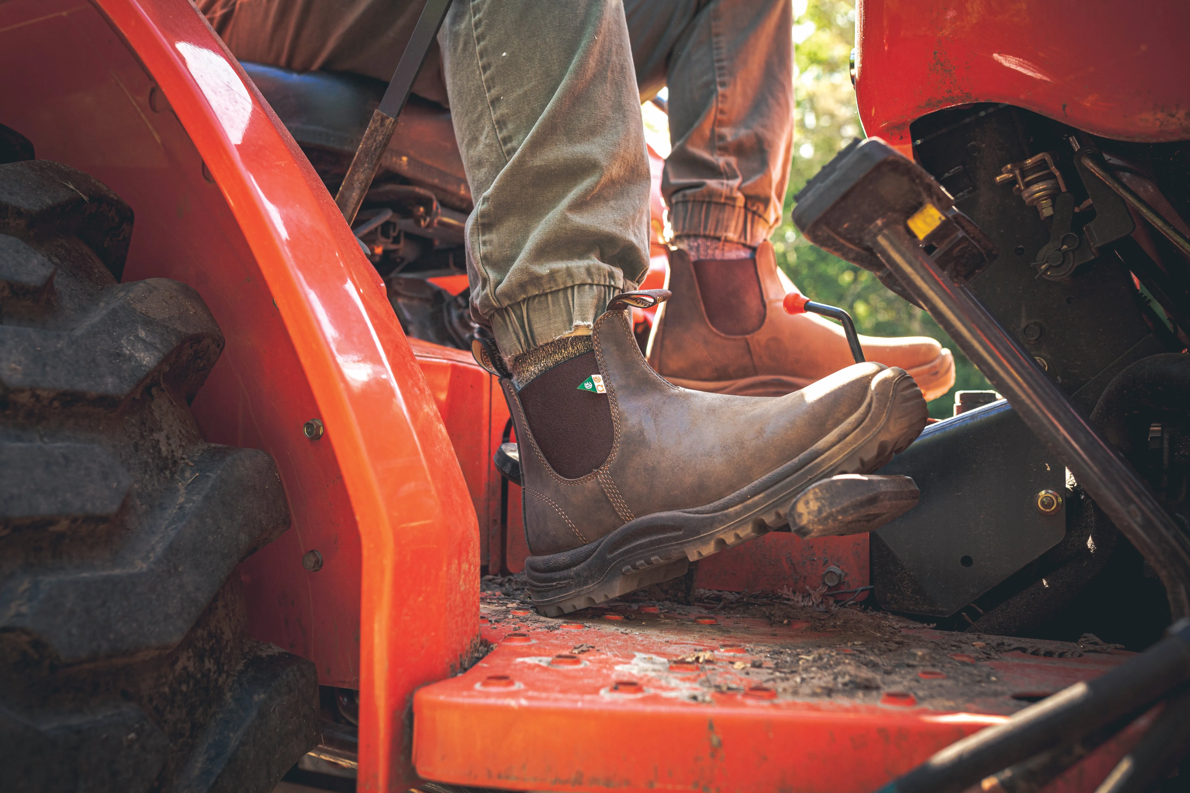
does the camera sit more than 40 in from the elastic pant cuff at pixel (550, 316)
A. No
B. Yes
A.
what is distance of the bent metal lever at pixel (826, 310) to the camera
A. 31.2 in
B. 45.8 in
A.
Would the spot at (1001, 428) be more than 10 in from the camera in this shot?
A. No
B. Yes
B.
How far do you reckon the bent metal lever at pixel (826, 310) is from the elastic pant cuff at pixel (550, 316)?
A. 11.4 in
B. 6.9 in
A.
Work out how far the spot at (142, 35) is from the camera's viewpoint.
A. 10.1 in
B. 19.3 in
B.
